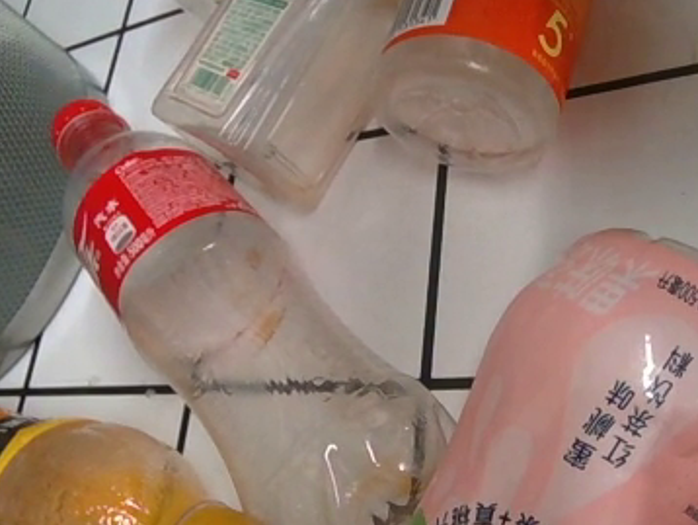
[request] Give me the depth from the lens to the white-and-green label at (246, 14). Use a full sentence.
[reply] The white-and-green label at (246, 14) sits 27.3 centimetres from the camera.
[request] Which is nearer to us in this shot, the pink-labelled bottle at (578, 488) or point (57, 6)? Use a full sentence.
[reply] Between the pink-labelled bottle at (578, 488) and point (57, 6), the one closer to the camera is the pink-labelled bottle at (578, 488).
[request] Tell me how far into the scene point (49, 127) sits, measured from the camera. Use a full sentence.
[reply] The camera sees point (49, 127) at a depth of 32.9 centimetres.
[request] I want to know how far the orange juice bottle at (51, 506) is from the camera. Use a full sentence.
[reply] From where the picture was taken, the orange juice bottle at (51, 506) is about 24.2 centimetres away.
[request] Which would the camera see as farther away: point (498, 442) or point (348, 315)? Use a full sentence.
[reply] Of point (498, 442) and point (348, 315), the one farther from the camera is point (348, 315).
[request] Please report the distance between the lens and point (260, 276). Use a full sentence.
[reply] Looking through the camera, point (260, 276) is about 25.9 centimetres away.
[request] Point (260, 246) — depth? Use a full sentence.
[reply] Point (260, 246) appears at a camera distance of 26.0 centimetres.
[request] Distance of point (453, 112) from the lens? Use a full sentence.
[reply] The distance between the lens and point (453, 112) is 23.5 centimetres.
